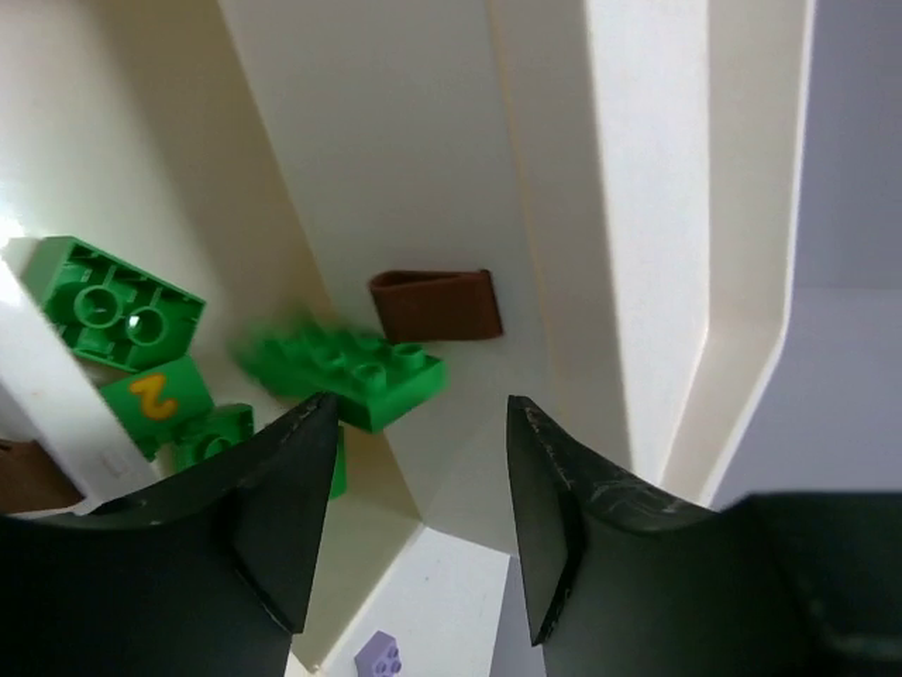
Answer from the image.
How far in front of the end effector tip, along its axis, is the blurred green brick at column 346, row 370?
1.5 cm
Follow the gripper's pointing line: does it get within 4 cm of the blurred green brick at column 346, row 370? (Y/N)
Y
